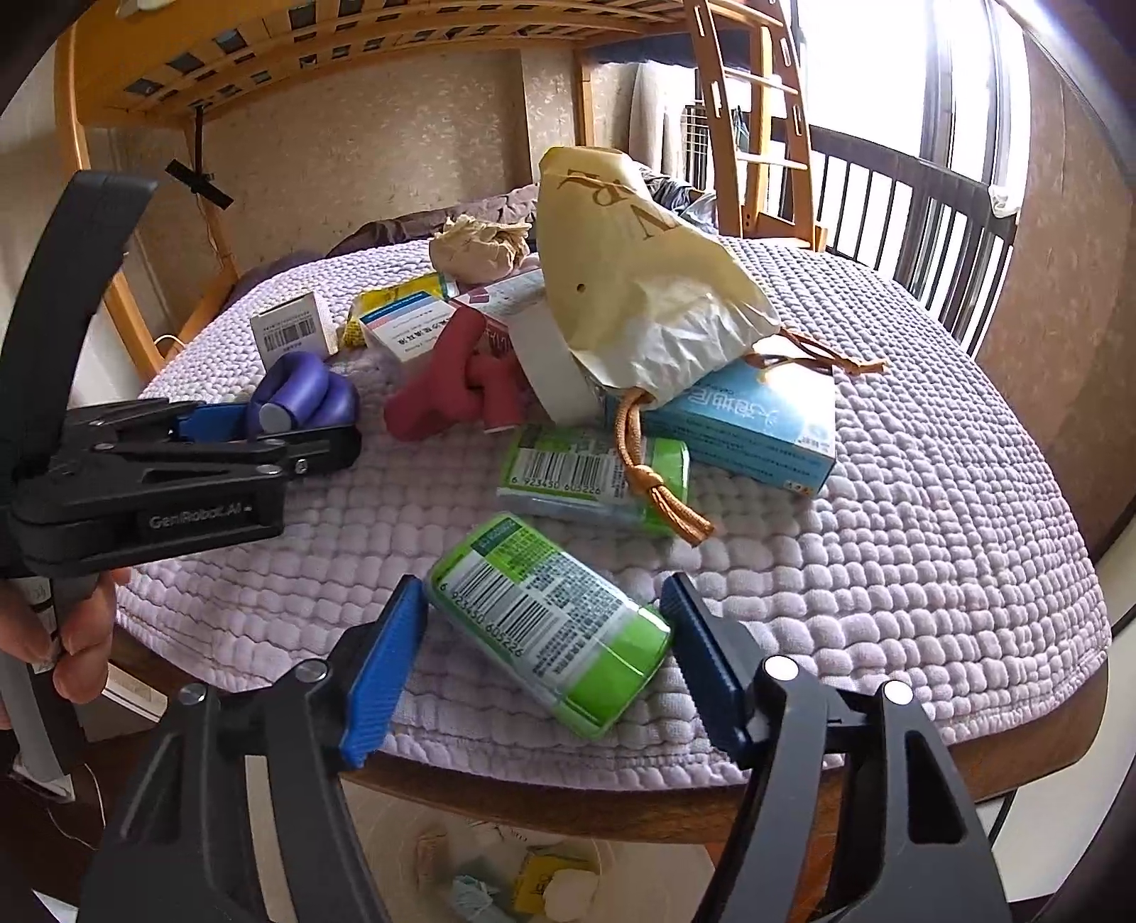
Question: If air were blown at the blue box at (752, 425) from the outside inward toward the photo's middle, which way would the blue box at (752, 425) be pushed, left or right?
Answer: Left

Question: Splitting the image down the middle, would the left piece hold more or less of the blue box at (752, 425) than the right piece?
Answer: Less

